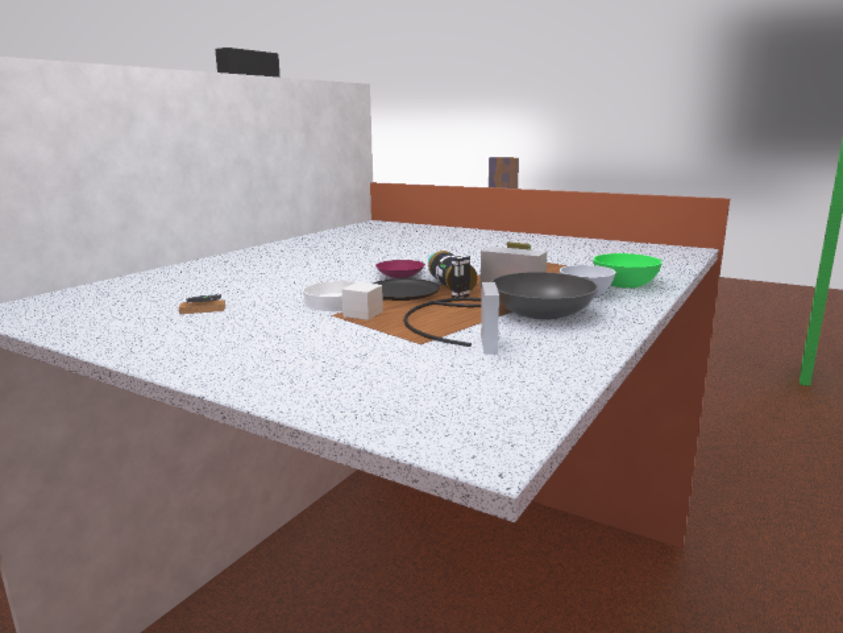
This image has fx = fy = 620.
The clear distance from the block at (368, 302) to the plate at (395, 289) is 58 millimetres.
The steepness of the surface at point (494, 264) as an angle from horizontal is 90 degrees.
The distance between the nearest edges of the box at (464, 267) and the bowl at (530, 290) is 72 millimetres.
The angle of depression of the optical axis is 17 degrees.
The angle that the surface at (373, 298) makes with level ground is 90 degrees.
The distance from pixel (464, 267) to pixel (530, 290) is 131 millimetres.
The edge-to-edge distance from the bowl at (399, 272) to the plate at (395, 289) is 30 millimetres.
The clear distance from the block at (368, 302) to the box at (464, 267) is 155 millimetres.
